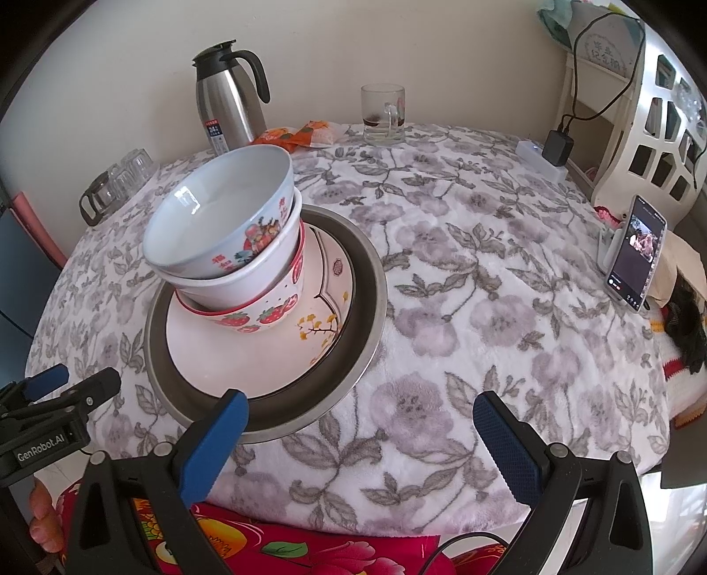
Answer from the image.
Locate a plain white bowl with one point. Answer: (248,283)
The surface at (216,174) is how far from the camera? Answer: Depth: 172 mm.
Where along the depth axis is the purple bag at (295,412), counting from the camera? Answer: The camera can't see the purple bag from here.
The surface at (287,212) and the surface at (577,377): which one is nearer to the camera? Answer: It's the surface at (287,212).
